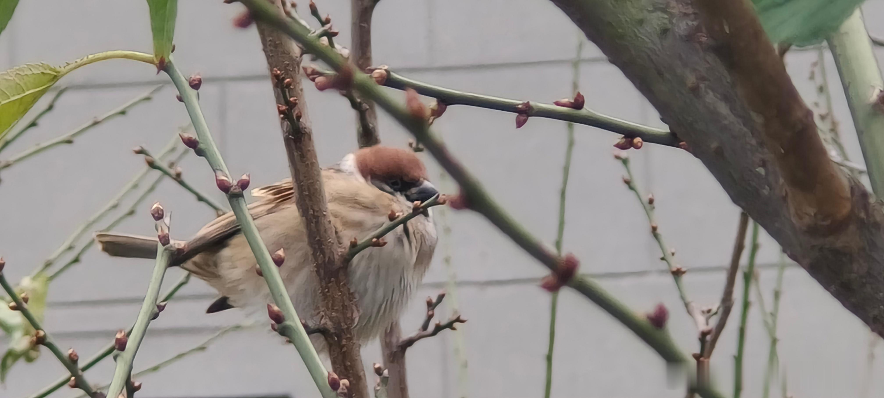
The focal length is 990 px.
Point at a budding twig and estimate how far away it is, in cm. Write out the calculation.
Pixel: (103, 210)
Edges: (33, 273), (176, 142)
Apparent size = sqrt((176 - 33)^2 + (273 - 142)^2) = 194 px
Physical size ≈ 8.2 cm
Depth = focal length * physical size / apparent size = 990 * 8.2 / 194 = 41.8 cm
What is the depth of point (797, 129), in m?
0.201
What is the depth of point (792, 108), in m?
0.200
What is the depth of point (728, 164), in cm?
21.3
